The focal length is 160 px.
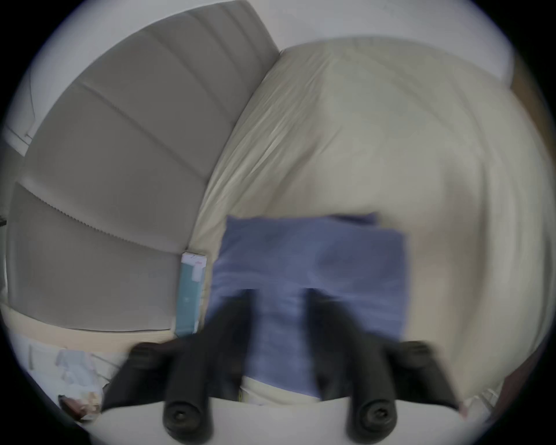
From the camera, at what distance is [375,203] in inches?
6.84

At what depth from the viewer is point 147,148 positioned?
184mm

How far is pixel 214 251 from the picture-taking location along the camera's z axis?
0.240 meters

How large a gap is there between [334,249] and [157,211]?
10.43 inches

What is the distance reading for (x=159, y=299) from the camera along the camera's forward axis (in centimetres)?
22.4

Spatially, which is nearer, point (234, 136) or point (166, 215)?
point (166, 215)

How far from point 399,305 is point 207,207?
0.317 metres

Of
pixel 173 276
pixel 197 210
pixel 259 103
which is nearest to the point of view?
pixel 173 276

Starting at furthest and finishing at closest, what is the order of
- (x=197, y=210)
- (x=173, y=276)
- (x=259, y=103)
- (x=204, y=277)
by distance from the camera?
(x=259, y=103), (x=197, y=210), (x=173, y=276), (x=204, y=277)

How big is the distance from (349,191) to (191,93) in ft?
1.091

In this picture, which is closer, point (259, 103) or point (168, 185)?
point (168, 185)

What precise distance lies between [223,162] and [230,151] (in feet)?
0.093

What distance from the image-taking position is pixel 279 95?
32.2cm

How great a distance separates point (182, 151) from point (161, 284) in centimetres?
23.9

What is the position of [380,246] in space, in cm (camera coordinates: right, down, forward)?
(11.1, 2.5, 15.5)

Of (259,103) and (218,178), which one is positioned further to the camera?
(259,103)

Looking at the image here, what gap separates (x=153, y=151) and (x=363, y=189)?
0.311 m

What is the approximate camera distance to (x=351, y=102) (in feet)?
0.770

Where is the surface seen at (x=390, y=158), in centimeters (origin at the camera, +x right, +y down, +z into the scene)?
(15.3, -8.9, 18.1)

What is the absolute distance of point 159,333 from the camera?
8.51 inches

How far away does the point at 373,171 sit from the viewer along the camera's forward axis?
185 millimetres

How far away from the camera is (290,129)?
263 mm

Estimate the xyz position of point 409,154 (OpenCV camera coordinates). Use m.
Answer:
(0.185, -0.096, 0.170)
